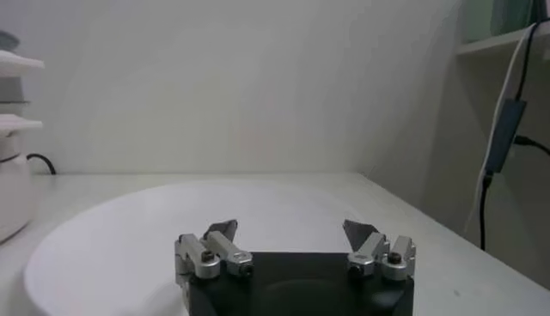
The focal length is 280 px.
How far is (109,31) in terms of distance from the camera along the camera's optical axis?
52.9 centimetres

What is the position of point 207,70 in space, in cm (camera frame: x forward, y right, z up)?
(56.4, -14.2, 17.7)

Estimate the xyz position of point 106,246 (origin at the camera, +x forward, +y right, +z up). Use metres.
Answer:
(0.285, -0.176, -0.089)

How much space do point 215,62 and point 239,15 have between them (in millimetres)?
102

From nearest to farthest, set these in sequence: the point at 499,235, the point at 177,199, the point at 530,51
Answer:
1. the point at 177,199
2. the point at 530,51
3. the point at 499,235

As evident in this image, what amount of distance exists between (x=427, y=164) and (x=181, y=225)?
0.587m

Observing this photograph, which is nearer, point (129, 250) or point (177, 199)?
point (129, 250)

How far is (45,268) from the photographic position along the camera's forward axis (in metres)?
0.219

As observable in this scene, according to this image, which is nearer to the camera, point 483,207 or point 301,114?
point 483,207

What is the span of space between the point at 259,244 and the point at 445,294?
0.591 ft

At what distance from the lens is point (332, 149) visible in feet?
2.093

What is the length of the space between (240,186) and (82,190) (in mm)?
283

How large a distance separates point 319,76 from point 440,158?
0.361m

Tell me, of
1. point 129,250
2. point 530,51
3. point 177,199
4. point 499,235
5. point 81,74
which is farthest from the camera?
point 499,235

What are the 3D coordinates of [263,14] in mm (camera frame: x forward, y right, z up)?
(552, -29, 286)

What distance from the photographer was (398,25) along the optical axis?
592mm

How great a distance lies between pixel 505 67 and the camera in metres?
0.611

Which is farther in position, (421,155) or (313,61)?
(421,155)

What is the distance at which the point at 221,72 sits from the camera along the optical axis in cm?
56.8

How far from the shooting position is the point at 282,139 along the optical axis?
61.7 cm

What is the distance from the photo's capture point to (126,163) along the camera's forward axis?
585 mm

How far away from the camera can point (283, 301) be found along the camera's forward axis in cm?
12.1

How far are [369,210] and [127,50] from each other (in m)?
0.529
